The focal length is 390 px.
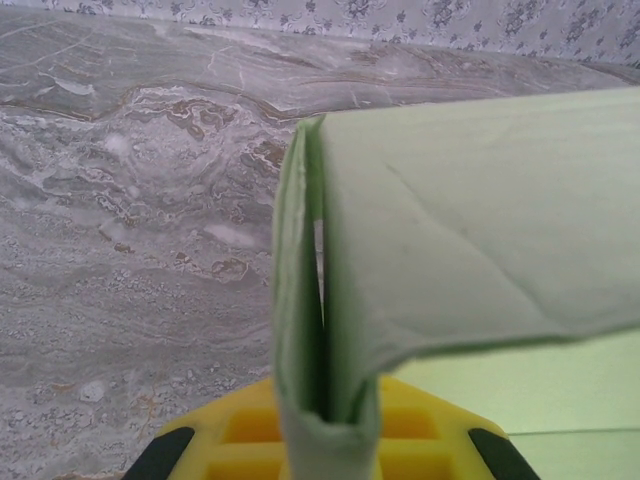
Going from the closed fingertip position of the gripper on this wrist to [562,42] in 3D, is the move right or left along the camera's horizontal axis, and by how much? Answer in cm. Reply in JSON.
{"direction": "right", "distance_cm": 34.8}

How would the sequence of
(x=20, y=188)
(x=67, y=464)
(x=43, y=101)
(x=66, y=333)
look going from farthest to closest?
(x=43, y=101) → (x=20, y=188) → (x=66, y=333) → (x=67, y=464)

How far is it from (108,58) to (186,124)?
4.02 inches

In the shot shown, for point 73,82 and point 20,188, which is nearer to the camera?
point 20,188

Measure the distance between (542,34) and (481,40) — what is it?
99mm

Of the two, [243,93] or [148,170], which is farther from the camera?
[243,93]

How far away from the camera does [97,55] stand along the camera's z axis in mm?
329

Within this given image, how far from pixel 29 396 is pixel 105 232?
0.315 feet

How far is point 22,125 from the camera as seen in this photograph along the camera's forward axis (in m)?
0.269

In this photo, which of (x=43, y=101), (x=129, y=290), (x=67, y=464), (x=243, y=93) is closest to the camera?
(x=67, y=464)

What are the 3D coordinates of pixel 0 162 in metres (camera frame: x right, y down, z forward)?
(-0.207, -0.050, 0.248)

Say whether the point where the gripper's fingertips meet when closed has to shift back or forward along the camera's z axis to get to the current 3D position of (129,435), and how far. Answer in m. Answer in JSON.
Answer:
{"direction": "forward", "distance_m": 0.088}

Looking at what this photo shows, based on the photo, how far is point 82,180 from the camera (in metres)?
0.254

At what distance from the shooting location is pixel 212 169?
286 mm

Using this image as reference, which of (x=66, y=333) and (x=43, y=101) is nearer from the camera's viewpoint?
(x=66, y=333)

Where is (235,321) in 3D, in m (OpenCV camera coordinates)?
(-0.051, 0.046, 0.225)

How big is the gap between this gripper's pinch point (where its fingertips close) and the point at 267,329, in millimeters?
139

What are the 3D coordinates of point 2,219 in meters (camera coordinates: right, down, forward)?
(-0.188, -0.012, 0.227)

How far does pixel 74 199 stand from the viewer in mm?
245

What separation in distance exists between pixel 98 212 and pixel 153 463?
23.0 cm

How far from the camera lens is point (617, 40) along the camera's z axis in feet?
1.958

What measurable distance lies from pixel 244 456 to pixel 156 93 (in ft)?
1.074

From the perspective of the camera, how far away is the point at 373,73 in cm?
41.4

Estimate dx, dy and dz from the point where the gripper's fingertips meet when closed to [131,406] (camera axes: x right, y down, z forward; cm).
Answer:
(-9.5, 4.5, 9.5)

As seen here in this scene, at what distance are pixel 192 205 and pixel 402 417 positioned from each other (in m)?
0.226

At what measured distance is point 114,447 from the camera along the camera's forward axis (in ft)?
0.581

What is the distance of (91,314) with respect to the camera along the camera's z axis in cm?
20.8
